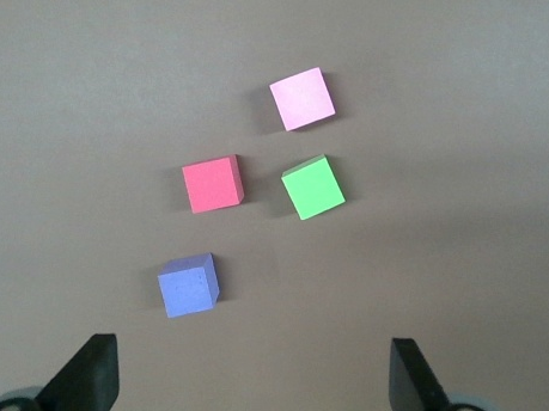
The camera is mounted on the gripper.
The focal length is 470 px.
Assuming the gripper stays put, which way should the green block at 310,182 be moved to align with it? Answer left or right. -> left
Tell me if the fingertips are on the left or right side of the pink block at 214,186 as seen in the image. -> right
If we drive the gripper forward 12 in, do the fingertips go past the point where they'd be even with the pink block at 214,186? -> no
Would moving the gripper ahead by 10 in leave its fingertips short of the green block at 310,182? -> yes
